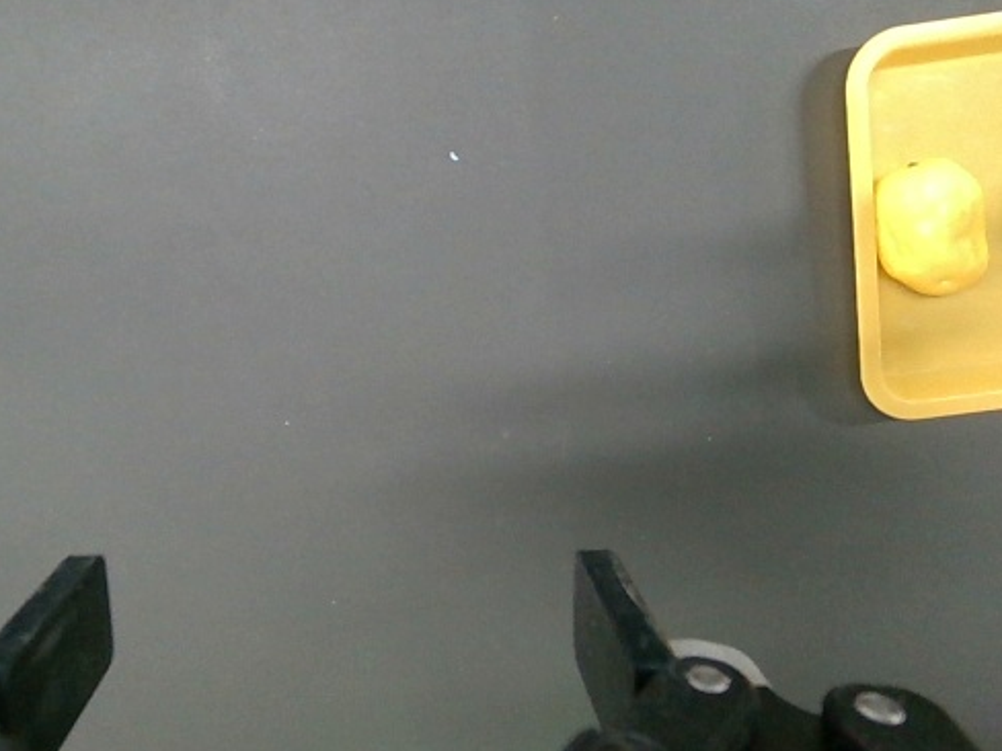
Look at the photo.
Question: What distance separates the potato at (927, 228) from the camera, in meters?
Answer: Somewhere near 0.505 meters.

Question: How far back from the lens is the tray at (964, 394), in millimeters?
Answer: The depth is 548 millimeters.

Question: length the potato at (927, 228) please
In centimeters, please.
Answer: close to 9.1 centimeters

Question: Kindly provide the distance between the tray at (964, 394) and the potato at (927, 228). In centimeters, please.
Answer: Best guess: 13.1 centimeters.

